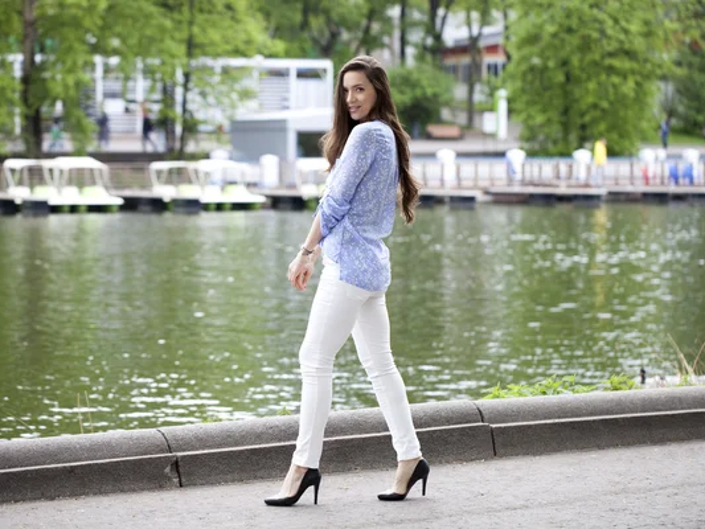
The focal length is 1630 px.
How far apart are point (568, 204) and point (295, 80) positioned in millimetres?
20435

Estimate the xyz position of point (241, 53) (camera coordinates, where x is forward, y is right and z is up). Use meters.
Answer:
(64.96, -4.43, 8.42)

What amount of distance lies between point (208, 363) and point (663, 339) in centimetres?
608

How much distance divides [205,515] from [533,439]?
1.97 meters

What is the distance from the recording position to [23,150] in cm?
6143

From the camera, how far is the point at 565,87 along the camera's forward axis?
6821 cm

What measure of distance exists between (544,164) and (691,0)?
50.1ft

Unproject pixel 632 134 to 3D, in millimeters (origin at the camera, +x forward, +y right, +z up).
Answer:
(69072, 11910, 5534)

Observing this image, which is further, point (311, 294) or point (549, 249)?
point (549, 249)

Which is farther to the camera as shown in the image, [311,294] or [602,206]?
[602,206]

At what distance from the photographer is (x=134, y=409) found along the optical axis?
16.5m

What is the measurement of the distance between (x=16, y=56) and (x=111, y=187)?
1062 cm

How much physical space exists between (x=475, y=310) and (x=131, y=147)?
155ft

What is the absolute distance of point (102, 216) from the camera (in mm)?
50160

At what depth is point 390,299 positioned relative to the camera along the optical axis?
1048 inches

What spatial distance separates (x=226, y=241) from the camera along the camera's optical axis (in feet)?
130

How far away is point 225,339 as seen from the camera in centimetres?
2188

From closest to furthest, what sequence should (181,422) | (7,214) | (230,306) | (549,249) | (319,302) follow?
(319,302), (181,422), (230,306), (549,249), (7,214)

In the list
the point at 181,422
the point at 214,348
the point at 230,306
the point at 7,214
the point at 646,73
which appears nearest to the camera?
the point at 181,422

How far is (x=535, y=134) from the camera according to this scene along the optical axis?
70.1 meters

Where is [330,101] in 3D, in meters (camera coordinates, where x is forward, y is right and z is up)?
(73.76, -1.02, 7.40)

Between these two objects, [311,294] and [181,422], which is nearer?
[181,422]

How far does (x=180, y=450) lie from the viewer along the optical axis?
7402 mm
